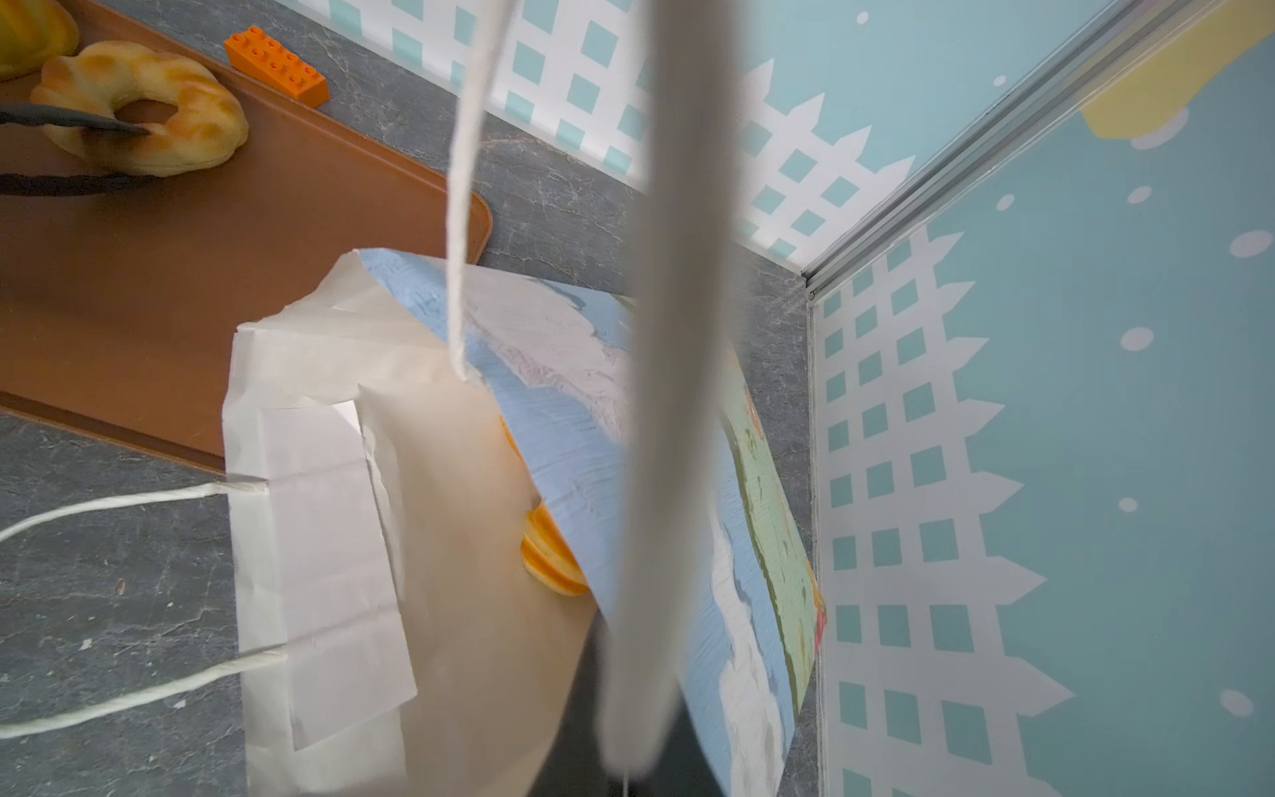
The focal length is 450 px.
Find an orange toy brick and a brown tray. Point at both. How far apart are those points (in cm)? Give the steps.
Orange toy brick: pixel (263, 59), depth ≈ 35.6 cm
Brown tray: pixel (135, 275), depth ≈ 28.4 cm
Gap in the image plane ≈ 18.0 cm
Depth gap = 35.6 - 28.4 = 7.2 cm
Distance = √(gap in the image plane² + depth gap²) = √(18.0² + 7.2²) = 19.4 cm
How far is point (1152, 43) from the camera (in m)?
0.331
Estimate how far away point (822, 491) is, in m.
0.501
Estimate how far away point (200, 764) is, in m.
0.224
